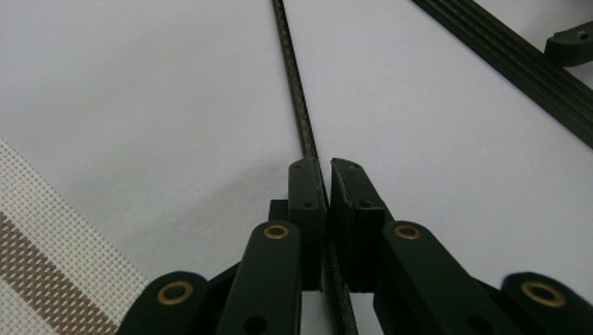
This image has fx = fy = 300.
So how far is point (69,92) from point (529,87)? (Unit: meters) Roughly is fine. Leave out the unit. Answer: 0.20
Is it the case that point (319,117) lies farther from the camera than point (318,222)? Reply YES or NO. Answer: YES
From this vantage point, how far off is point (101,244)? (Unit: meters) Roughly is fine. Leave out the unit. Answer: 0.10
How far away from the viewer does point (539,197) sit? (Unit: meters) Roughly is fine. Leave out the unit. Answer: 0.13
Distance of point (69,92) from the lens? (Unit: meters) Roughly is fine. Leave out the unit. Answer: 0.11
